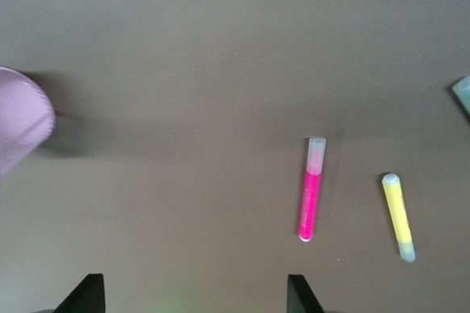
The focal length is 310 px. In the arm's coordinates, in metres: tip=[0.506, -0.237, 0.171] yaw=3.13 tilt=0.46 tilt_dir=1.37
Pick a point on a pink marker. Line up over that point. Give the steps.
Pink marker: at (318, 144)
Going straight down, the gripper lands at: (220, 147)
Gap right in the image ~ 0.095 m
Gap up in the image ~ 0.009 m
Image right, in the arm's axes = (cos(yaw), sin(yaw)) = (cos(3.13), sin(3.13)) = (-1.000, 0.012)
Image up, in the arm's axes = (-sin(yaw), cos(yaw)) = (-0.012, -1.000)
Move = gap right * image right + gap up * image up = 0.095 * (-1.000, 0.012) + 0.009 * (-0.012, -1.000) = (-0.095, -0.008) m
Target = tip + move = (0.506, -0.237) + (-0.095, -0.008) = (0.411, -0.245) m
Length of the move = sqrt((-0.095)**2 + (-0.008)**2) = 0.095 m
Lined up before the move (within 0.02 m)? 0.095 >= 0.02, so no
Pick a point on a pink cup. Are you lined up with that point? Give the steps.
Pink cup: at (6, 114)
Going straight down, the gripper lands at: (220, 147)
Gap right in the image ~ -0.171 m
Gap up in the image ~ 0.056 m
Image right, in the arm's axes = (cos(yaw), sin(yaw)) = (cos(3.13), sin(3.13)) = (-1.000, 0.012)
Image up, in the arm's axes = (-sin(yaw), cos(yaw)) = (-0.012, -1.000)
Move = gap right * image right + gap up * image up = -0.171 * (-1.000, 0.012) + 0.056 * (-0.012, -1.000) = (0.170, -0.058) m
Target = tip + move = (0.506, -0.237) + (0.170, -0.058) = (0.676, -0.295) m
Length of the move = sqrt(0.170**2 + (-0.058)**2) = 0.180 m
Lined up (within 0.02 m)? 0.180 >= 0.02, so no
